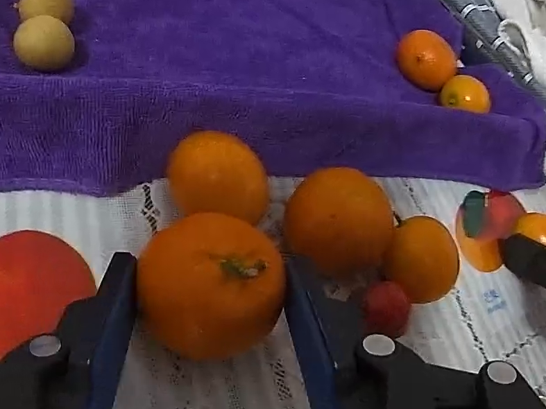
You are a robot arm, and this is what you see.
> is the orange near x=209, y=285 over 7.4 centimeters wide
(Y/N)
N
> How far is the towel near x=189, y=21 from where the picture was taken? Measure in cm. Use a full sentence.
The towel near x=189, y=21 lies at roughly 22.1 centimeters from the camera.
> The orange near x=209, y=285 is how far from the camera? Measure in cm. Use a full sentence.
Looking through the camera, the orange near x=209, y=285 is about 9.8 centimeters away.
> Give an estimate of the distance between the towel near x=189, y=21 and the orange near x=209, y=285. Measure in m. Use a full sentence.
The distance separating the towel near x=189, y=21 and the orange near x=209, y=285 is roughly 0.161 meters.
